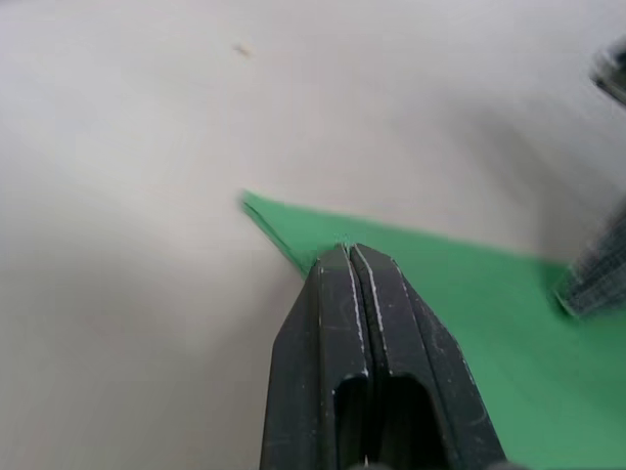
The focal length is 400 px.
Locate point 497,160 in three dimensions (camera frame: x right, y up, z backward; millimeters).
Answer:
(70, 28, -151)

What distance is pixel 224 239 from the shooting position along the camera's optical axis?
0.108 metres

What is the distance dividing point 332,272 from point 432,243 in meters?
0.057

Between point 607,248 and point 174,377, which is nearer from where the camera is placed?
point 174,377

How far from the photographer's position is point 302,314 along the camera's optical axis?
68mm

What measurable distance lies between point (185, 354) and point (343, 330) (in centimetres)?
4.3

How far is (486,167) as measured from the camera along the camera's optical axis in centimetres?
14.7

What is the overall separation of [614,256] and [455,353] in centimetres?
7.4

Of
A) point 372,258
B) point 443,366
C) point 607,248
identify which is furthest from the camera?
point 607,248

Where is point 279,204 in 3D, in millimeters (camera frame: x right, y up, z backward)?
(-10, 9, -117)

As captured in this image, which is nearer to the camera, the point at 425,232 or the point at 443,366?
the point at 443,366

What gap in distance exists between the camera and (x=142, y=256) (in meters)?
0.100

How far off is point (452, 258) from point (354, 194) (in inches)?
1.39

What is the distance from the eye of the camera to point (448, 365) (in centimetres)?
6.1

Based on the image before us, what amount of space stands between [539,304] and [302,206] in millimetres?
74

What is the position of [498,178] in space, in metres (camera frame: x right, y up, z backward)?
(0.067, 0.020, -0.145)

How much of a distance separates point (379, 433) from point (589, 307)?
8.3 centimetres

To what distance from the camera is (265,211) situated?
0.115 metres

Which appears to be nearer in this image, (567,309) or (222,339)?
(222,339)

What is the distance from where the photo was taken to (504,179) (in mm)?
145

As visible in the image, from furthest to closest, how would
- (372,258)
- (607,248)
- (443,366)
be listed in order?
(607,248)
(372,258)
(443,366)

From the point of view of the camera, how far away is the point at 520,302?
0.114 metres

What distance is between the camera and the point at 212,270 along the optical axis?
102mm
